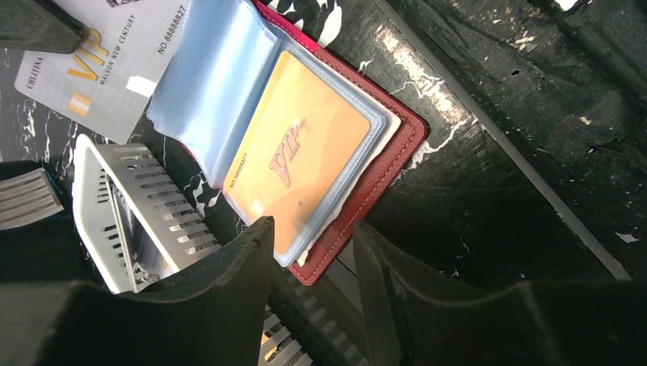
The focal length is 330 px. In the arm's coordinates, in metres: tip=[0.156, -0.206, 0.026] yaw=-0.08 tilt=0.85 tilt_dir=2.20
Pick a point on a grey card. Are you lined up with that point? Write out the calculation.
Grey card: at (91, 64)
Going straight down, the gripper lands at: (317, 222)
Gap right in the picture ≈ -0.100 m
Gap up in the picture ≈ 0.071 m
Picture right, in the arm's axes = (cos(yaw), sin(yaw)) = (cos(-0.08), sin(-0.08)) = (0.997, -0.080)
Picture up, in the arm's axes = (-sin(yaw), cos(yaw)) = (0.080, 0.997)
Move = gap right × picture right + gap up × picture up = -0.100 × (0.997, -0.080) + 0.071 × (0.080, 0.997) = (-0.094, 0.079) m
Target = tip + move = (0.156, -0.206) + (-0.094, 0.079) = (0.062, -0.127) m
Length of the move = √((-0.094)² + 0.079²) = 0.123 m
Lined up (within 0.02 m)? 0.123 ≥ 0.02, so no
